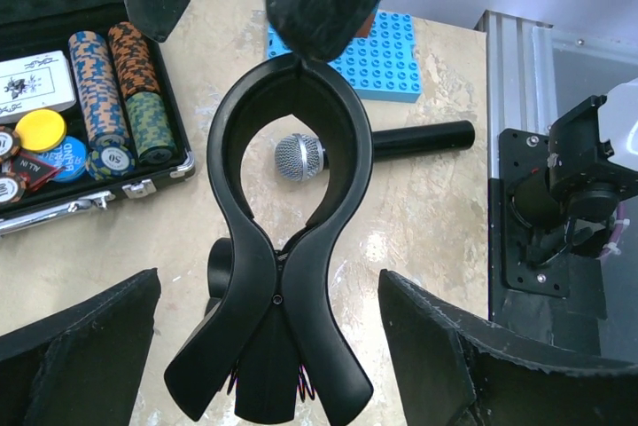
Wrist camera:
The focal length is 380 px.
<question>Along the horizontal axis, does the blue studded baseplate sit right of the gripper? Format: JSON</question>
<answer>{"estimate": true}</answer>
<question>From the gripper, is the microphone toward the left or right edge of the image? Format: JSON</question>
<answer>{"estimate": "right"}</answer>
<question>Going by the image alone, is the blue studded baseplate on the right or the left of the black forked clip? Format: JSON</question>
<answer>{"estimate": "right"}</answer>
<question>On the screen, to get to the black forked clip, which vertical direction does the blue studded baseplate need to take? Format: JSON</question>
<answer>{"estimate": "down"}</answer>
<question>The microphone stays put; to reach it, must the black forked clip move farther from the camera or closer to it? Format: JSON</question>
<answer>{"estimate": "farther"}</answer>
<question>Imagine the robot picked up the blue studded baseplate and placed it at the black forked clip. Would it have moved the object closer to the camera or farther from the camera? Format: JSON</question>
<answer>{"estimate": "closer"}</answer>
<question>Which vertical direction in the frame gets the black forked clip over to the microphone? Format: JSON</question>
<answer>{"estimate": "up"}</answer>
